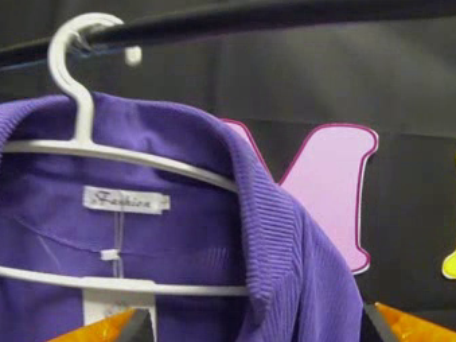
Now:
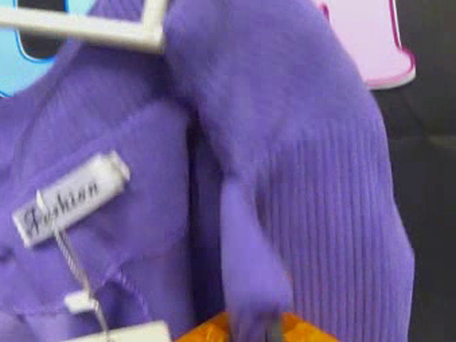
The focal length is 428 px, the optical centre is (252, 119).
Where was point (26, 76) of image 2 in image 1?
hidden
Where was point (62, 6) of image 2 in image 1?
hidden
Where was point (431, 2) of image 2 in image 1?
[389, 208]
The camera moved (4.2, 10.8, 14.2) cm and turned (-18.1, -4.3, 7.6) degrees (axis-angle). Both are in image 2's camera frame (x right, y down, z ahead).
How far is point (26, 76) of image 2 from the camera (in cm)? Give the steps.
Same point in image 1: hidden, so can't triangulate
Estimated depth ≈ 63.9 cm
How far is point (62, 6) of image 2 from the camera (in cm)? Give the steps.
Same point in image 1: hidden, so can't triangulate
Estimated depth ≈ 61.9 cm
